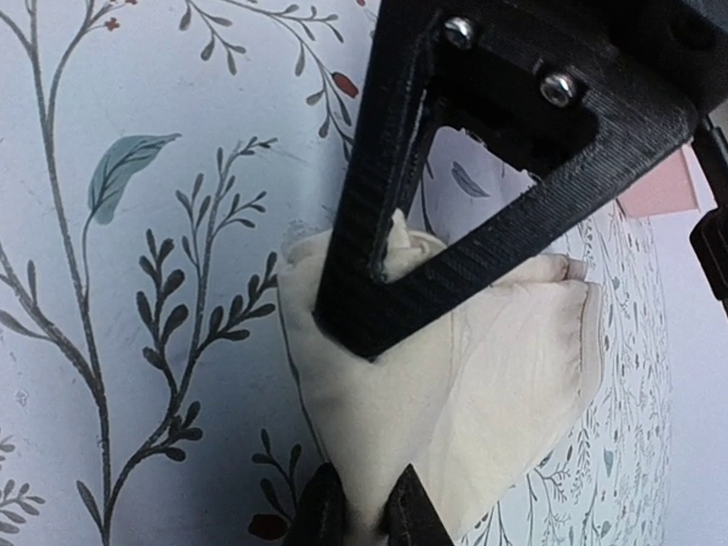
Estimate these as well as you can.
> Less than 10 centimetres between the lens and point (112, 522)? Reply YES or NO.
YES
> Report the depth value at point (366, 528). A rough figure will do. Spell it out.
seven centimetres
> Can you measure point (112, 522) to point (304, 156)? A rough figure will do. Spell it out.
ten centimetres
> Estimate the depth separation of point (304, 156) relative to point (631, 171). A rough figure will do. Spell it out.
six centimetres
